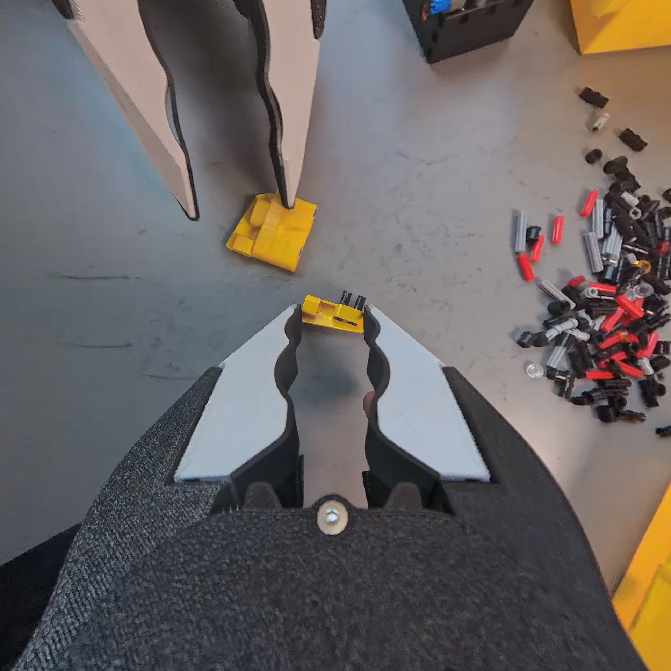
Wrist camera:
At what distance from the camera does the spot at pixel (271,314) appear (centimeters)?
15.8cm
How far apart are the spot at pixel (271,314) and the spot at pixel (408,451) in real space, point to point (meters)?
0.113m
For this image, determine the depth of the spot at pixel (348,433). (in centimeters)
15.8cm
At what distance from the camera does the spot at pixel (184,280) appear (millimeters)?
156mm
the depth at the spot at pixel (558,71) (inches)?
6.9in
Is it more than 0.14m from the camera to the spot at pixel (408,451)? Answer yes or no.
no
